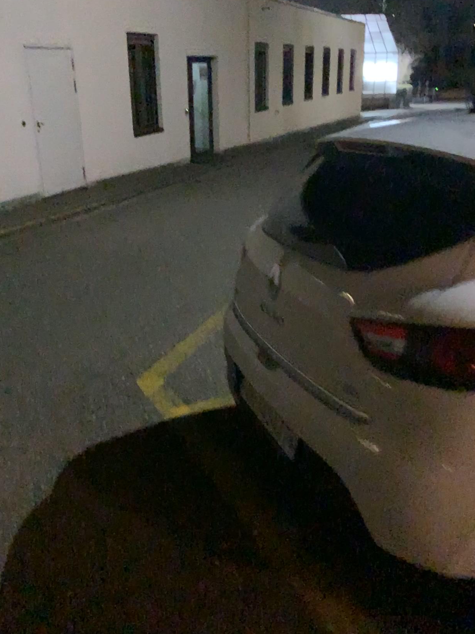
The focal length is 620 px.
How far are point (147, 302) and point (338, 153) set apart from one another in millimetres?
2878

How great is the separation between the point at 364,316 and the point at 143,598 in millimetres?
1150

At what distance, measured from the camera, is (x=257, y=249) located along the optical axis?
2225 mm

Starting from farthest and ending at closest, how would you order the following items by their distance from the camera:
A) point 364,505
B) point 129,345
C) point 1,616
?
point 129,345
point 1,616
point 364,505

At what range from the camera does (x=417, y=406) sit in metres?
1.46

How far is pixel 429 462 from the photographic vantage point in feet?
4.69

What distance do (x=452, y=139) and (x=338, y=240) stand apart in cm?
48

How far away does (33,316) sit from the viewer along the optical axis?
4.66 metres

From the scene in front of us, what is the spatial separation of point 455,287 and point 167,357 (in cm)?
252

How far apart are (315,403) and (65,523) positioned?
3.84 ft

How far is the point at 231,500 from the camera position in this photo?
8.03ft

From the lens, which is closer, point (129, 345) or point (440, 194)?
point (440, 194)

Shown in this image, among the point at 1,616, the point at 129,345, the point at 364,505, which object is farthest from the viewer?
the point at 129,345

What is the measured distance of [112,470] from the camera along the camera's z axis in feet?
8.78

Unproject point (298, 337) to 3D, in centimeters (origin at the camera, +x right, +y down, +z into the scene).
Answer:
(18, 6, 185)

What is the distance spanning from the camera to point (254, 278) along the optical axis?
227 cm

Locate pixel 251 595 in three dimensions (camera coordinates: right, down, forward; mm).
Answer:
(44, 871, 1973)

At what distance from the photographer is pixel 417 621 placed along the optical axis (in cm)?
185

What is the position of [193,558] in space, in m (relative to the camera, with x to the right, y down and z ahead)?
(-0.15, 0.82, 2.15)

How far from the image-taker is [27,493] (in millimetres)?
2535

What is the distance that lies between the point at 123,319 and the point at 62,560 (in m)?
2.49

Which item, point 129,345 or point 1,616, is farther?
point 129,345

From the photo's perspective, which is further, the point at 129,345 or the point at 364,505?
the point at 129,345
